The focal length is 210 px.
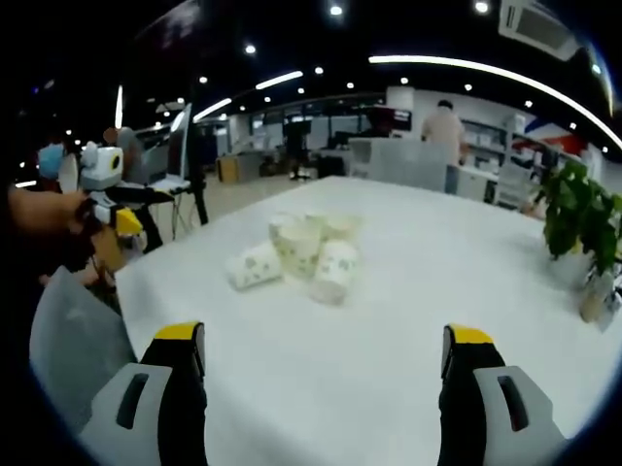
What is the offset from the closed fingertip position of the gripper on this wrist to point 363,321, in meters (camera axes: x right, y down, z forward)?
(0.050, 0.066, 0.142)

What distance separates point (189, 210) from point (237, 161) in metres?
2.070

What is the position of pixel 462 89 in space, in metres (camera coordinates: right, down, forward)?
(3.275, -3.398, 2.988)

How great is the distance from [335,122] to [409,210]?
503.1cm

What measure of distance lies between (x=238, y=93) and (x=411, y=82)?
14.350ft

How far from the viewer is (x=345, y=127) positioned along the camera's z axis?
481.2cm

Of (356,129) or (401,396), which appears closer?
(401,396)

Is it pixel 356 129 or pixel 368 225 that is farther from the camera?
pixel 356 129

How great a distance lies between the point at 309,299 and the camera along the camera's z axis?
31.5 cm

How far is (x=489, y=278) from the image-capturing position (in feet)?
1.048

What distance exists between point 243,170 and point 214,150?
1.260 metres

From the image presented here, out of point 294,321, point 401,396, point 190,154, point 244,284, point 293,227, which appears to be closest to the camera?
point 401,396

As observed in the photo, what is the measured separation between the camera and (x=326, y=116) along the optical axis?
15.738ft

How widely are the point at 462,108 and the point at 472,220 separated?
472.6 centimetres

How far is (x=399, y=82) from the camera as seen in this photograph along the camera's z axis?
3.678 metres

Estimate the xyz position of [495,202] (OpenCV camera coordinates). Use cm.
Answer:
(222.2, -43.1, 190.2)

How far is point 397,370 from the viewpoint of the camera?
19.3 cm

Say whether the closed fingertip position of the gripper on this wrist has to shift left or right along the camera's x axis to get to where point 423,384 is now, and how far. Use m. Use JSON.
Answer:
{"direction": "right", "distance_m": 0.106}

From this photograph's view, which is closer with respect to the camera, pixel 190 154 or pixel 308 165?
pixel 190 154

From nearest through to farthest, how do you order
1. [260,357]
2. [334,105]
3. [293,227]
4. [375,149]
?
[260,357] < [293,227] < [375,149] < [334,105]

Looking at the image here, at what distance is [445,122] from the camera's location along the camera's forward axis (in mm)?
1711

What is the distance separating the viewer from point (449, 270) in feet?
1.186

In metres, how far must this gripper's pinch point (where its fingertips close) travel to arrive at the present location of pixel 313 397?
0.126

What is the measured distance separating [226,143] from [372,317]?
608.4 centimetres

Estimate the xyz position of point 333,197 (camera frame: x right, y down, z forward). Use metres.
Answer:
(0.053, -0.156, 0.822)

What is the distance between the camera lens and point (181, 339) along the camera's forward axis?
7.3 cm

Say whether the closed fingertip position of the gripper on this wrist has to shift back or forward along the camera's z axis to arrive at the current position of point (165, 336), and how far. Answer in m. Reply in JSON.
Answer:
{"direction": "back", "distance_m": 0.057}
